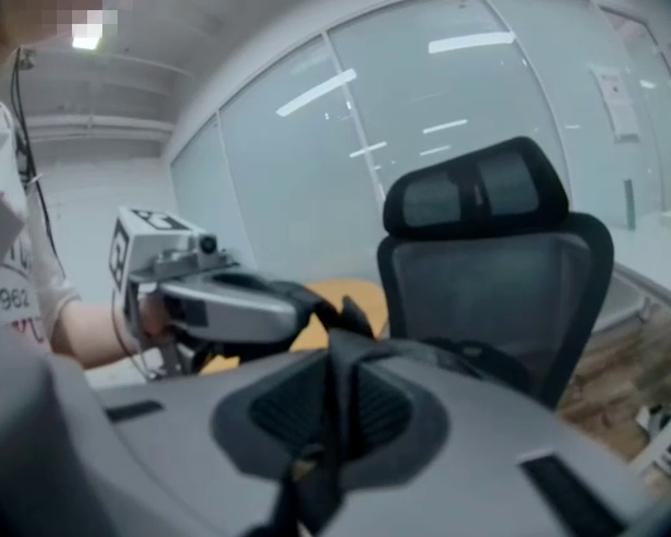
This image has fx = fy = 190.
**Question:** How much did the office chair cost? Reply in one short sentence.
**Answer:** I can't tell the chair's price from the photo.

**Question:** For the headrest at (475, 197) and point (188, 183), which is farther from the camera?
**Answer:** point (188, 183)

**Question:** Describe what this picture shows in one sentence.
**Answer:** A wide-angle view from a gray gripper shows a black mesh office chair in front of frosted glass panels, with a person on the left holding another gray gripper device that has black-and-white markers on it.

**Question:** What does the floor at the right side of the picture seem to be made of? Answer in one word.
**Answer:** Wood

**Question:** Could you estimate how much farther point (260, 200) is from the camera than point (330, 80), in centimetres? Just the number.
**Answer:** 42.4

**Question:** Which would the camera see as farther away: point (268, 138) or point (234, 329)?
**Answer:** point (268, 138)

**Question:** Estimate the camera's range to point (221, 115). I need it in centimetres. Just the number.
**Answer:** 116.9

